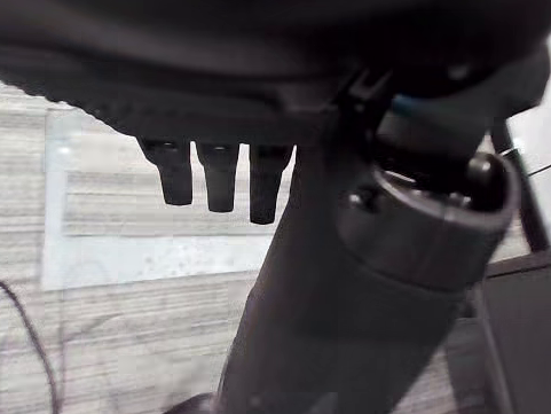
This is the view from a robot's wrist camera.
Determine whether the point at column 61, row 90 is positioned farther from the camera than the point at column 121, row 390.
Nope
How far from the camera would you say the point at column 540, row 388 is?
37.2 centimetres
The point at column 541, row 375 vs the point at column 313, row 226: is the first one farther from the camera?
Yep
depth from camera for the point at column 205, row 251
61.2 centimetres
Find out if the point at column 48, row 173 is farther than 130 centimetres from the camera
Nope
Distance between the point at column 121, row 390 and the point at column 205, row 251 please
25.3 centimetres
